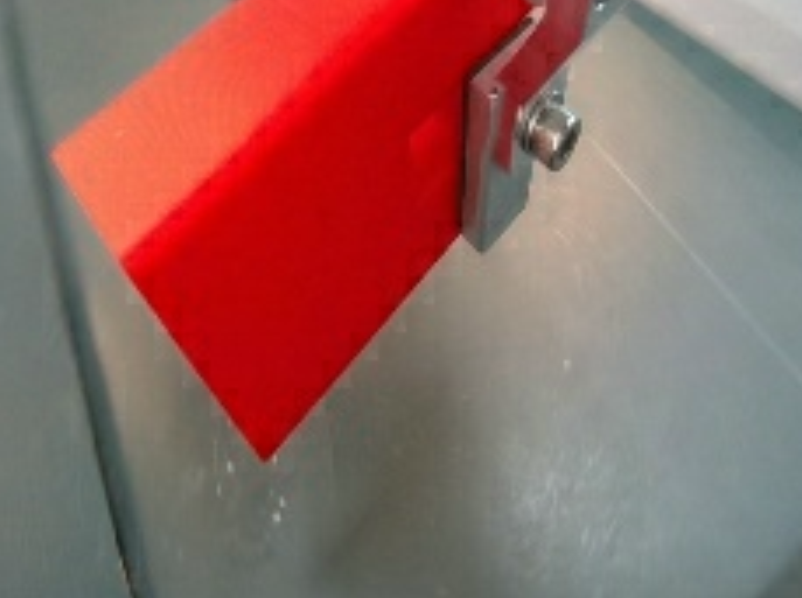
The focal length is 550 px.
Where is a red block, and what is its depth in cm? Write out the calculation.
Location: (288, 176)
Endpoints: (154, 308), (523, 7)
Size in pixels = √((523 - 154)² + (308 - 7)²) = 476 px
Physical size ≈ 8.7 cm
Depth = focal length × physical size / size in pixels = 550 × 8.7 / 476 = 10.1 cm
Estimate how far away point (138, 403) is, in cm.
22.6
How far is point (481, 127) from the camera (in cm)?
12.1
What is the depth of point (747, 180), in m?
0.27
